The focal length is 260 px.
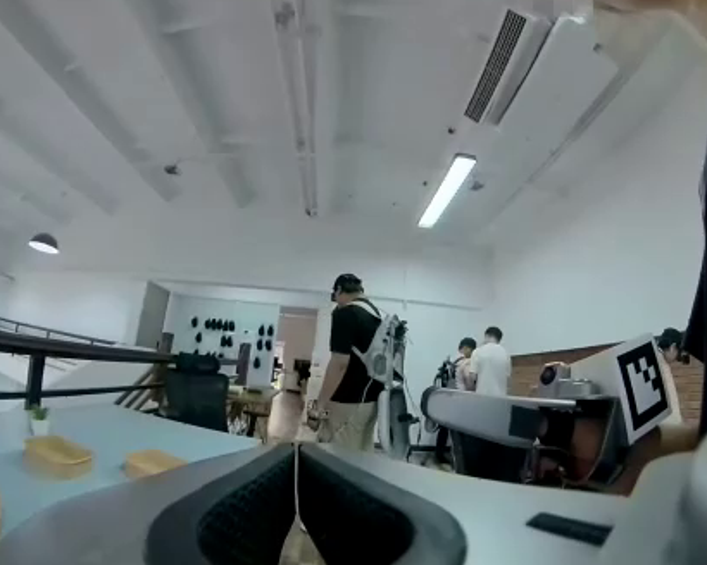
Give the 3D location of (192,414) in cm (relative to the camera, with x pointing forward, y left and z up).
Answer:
(139.6, 106.5, -89.4)

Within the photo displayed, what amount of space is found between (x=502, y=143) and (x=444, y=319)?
239.8 cm

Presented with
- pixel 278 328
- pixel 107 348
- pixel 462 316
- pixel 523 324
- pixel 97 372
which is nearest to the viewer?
pixel 107 348

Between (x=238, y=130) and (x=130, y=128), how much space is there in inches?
60.83

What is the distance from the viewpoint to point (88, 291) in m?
3.391

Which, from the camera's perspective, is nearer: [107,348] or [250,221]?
[107,348]

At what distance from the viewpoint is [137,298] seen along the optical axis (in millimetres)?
3584

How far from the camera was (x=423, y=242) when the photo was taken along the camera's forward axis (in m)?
4.201

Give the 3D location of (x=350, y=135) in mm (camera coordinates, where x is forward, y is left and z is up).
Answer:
(2785, -25, 1633)

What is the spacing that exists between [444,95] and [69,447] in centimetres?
322.3

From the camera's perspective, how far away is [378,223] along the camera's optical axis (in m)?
4.243

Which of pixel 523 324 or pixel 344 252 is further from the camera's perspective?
pixel 344 252

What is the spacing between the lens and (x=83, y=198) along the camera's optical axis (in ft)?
10.308

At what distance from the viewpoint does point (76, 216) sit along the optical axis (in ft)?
11.285

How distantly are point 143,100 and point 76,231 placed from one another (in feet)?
12.327

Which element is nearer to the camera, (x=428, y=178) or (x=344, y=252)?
(x=428, y=178)

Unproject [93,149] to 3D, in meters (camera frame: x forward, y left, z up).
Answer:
(2.449, 3.555, 2.141)

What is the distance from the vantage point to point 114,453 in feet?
1.357

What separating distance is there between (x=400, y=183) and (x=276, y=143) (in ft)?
5.430

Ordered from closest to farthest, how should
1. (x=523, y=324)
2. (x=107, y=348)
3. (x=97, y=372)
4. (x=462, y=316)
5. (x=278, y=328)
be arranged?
(x=107, y=348)
(x=97, y=372)
(x=523, y=324)
(x=462, y=316)
(x=278, y=328)

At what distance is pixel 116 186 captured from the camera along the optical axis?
331.0 cm

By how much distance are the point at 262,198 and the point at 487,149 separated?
3.256 m

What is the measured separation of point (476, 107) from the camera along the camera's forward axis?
1.682m
